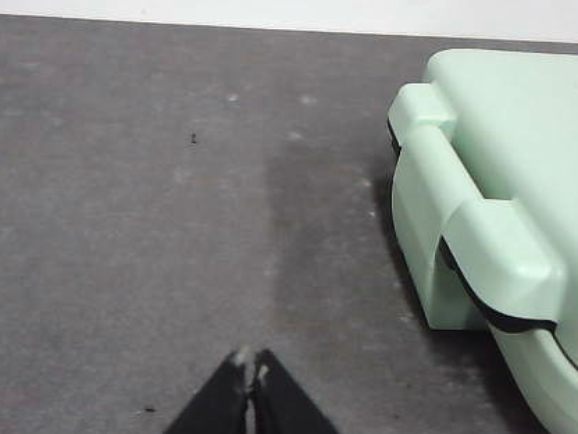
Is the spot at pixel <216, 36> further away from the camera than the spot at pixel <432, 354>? yes
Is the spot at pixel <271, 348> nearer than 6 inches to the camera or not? no
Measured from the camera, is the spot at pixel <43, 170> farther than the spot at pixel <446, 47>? no
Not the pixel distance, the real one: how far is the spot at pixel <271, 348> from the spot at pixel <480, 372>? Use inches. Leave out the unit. 3.7
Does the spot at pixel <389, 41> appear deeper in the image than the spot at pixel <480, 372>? yes
